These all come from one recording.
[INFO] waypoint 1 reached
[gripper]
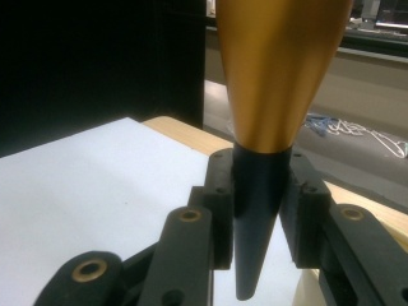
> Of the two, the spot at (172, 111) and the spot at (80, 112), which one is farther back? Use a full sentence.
Comparing the spot at (172, 111) with the spot at (80, 112), the object at greater depth is the spot at (172, 111).
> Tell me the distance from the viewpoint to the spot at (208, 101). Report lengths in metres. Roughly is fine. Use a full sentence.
The spot at (208, 101) lies at roughly 2.5 metres from the camera.
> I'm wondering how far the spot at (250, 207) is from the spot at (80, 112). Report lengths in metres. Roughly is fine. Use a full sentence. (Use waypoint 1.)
Measured point to point, the spot at (80, 112) and the spot at (250, 207) are 1.1 metres apart.
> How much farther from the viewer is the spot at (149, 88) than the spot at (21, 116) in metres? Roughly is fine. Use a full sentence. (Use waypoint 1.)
The camera's distance to the spot at (149, 88) is greater than its distance to the spot at (21, 116) by 0.5 metres.
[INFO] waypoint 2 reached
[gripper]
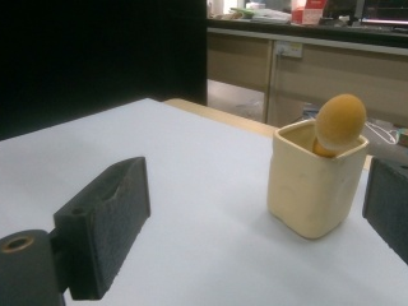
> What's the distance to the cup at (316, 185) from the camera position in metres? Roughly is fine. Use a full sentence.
The cup at (316, 185) is at a depth of 0.3 metres.
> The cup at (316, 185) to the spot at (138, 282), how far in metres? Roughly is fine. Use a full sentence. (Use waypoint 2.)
A straight line from the cup at (316, 185) to the spot at (138, 282) would be 0.2 metres long.
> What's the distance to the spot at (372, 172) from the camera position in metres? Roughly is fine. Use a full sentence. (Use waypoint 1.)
Relative to the camera, the spot at (372, 172) sits at a depth of 1.6 metres.
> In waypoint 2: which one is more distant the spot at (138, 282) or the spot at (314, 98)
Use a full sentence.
Out of the spot at (138, 282) and the spot at (314, 98), the one further from the camera is the spot at (314, 98).
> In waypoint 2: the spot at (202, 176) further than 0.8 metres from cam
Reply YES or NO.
NO
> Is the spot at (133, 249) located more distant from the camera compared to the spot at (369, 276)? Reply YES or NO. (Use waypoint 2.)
YES
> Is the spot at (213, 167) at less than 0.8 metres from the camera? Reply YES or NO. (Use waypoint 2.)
YES
